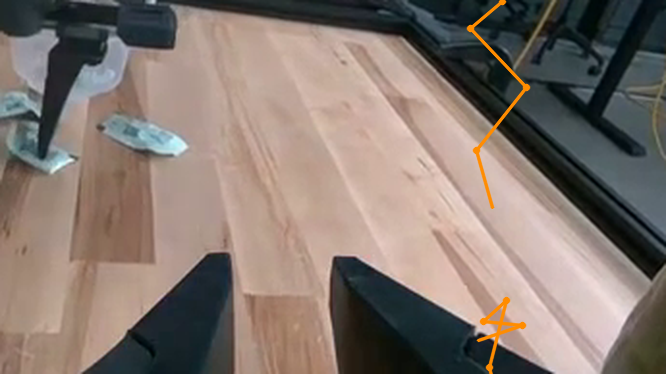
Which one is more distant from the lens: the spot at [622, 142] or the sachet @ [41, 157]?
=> The spot at [622, 142] is the farther one.
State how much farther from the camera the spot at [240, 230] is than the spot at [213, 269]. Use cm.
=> Looks like 26.3 cm.
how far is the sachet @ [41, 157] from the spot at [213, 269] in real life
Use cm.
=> Just about 30.8 cm.
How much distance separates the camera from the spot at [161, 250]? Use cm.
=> The camera is 32.8 cm from the spot at [161, 250].
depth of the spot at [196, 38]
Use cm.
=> Around 61.0 cm.
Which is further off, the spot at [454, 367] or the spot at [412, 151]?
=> Probably the spot at [412, 151].
